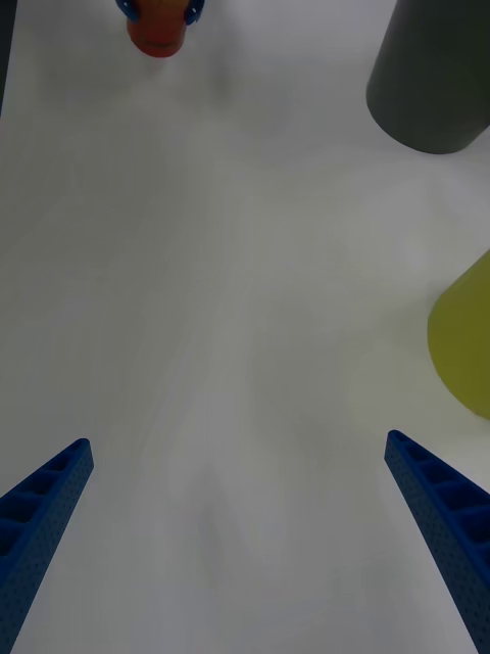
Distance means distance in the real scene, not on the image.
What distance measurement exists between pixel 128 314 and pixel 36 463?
142 mm

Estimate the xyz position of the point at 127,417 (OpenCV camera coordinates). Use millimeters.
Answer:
(-94, 72, 332)

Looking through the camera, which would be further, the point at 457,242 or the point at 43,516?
the point at 457,242

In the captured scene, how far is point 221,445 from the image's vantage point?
0.34 m

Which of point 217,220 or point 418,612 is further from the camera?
point 217,220

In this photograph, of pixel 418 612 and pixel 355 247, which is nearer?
pixel 418 612

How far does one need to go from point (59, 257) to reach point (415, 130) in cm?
43.8

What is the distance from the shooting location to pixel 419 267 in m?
0.45

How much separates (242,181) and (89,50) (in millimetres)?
239

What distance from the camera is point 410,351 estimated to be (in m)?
0.41

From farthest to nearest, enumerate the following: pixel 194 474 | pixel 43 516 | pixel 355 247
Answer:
pixel 355 247
pixel 194 474
pixel 43 516

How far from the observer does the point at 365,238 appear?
1.469ft

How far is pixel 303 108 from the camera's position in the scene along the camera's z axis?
49.7 cm

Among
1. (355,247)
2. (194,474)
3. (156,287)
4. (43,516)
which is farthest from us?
(355,247)

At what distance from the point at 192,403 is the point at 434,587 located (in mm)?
260

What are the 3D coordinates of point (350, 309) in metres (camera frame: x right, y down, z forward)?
(0.112, -0.021, 0.411)

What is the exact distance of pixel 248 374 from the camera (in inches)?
14.38

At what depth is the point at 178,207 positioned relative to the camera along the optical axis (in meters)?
0.42

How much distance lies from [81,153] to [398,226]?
35.8cm

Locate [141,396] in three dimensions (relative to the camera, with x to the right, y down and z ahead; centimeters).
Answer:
(-8.4, 5.7, 34.0)

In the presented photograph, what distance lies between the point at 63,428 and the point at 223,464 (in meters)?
0.13

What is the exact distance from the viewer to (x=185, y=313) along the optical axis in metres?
0.38

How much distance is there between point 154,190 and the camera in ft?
1.37
